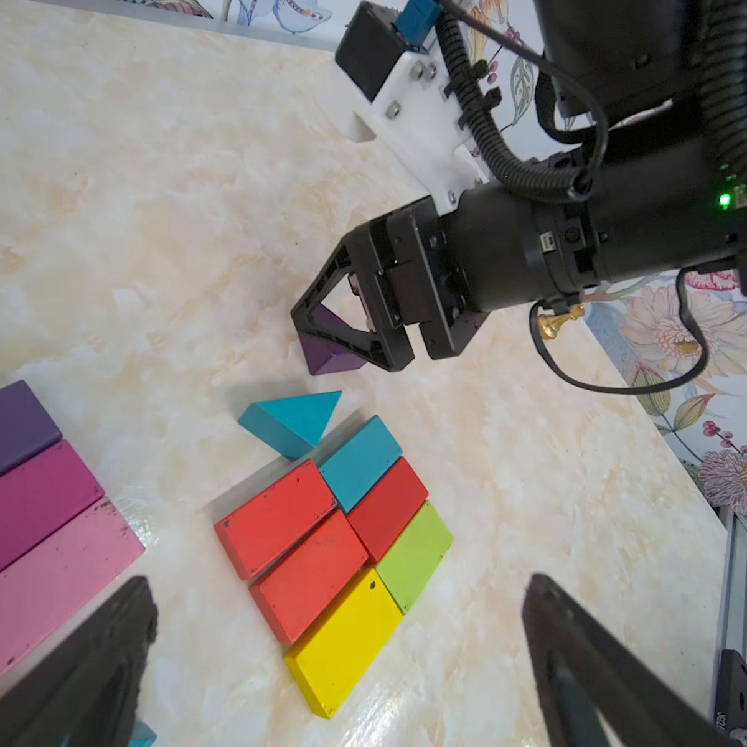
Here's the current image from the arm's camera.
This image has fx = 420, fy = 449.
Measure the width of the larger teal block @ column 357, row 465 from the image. 1.2 inches
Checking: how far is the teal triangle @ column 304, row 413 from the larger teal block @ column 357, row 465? 2.0 inches
